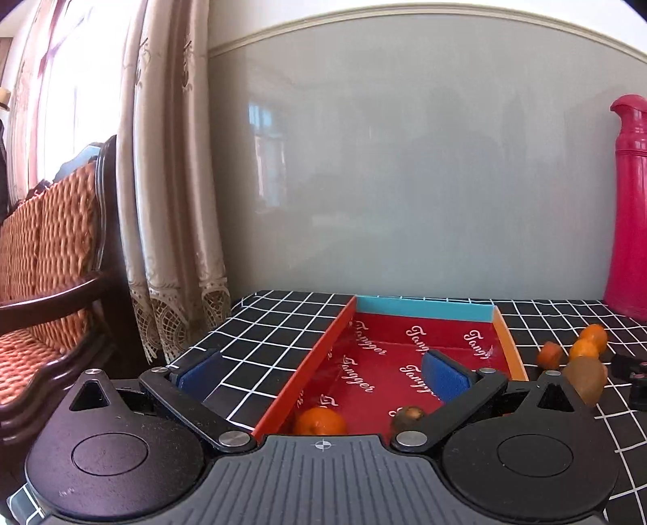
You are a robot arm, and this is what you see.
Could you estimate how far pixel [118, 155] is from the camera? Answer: ~46 cm
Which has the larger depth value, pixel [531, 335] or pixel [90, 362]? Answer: pixel [90, 362]
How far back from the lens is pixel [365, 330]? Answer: ~36 cm
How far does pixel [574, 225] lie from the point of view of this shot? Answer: ~37 cm
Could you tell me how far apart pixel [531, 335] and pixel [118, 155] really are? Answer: ~77 cm
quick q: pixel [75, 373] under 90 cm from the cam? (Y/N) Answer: Y
